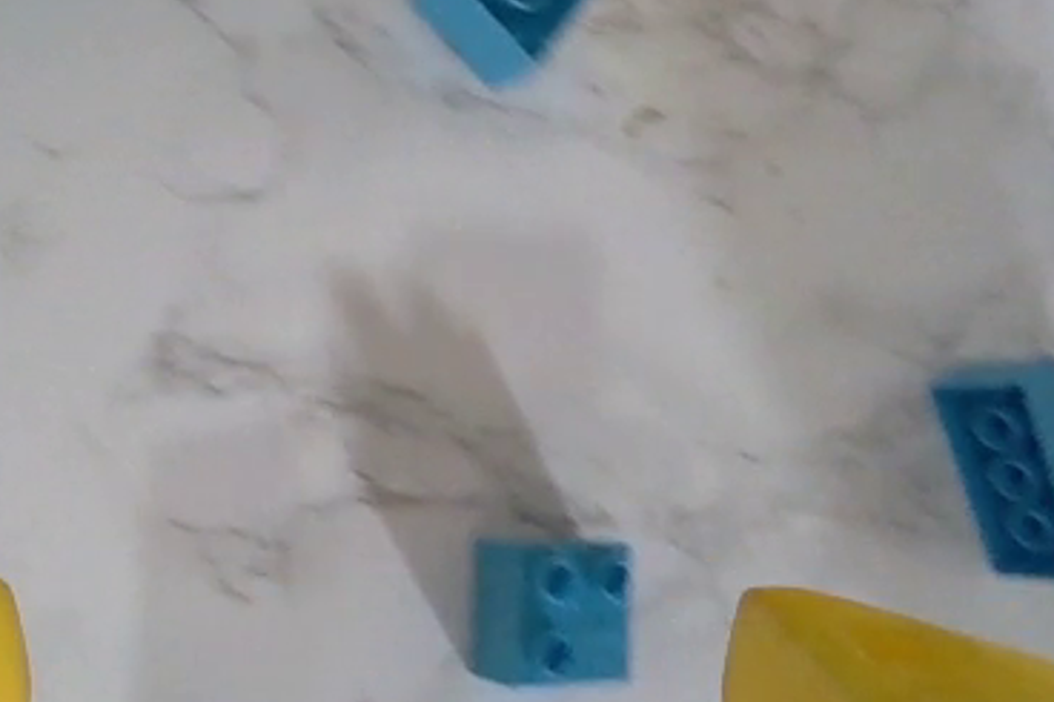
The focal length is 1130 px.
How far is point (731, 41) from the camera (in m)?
0.322
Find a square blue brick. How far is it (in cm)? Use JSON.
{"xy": [551, 608], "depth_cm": 24.8}
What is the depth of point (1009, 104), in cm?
37.6
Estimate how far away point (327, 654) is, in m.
0.246
